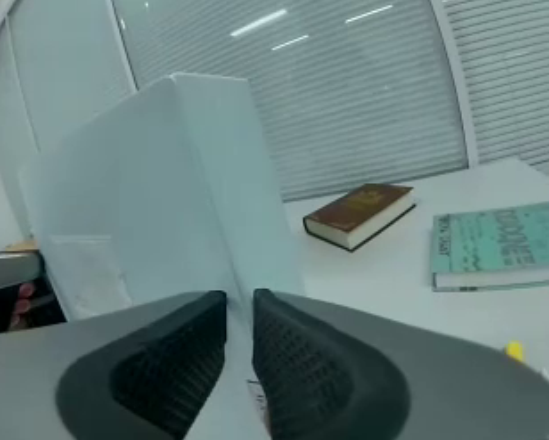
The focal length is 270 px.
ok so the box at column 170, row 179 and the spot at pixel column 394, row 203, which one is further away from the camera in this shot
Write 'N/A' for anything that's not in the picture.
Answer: The spot at pixel column 394, row 203.
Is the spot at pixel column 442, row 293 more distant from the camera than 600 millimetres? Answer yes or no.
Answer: No.
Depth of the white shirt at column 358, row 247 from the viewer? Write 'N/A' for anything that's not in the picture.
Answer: N/A
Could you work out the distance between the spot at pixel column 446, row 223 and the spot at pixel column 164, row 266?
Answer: Approx. 502 millimetres.
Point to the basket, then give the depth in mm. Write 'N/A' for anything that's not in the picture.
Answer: N/A
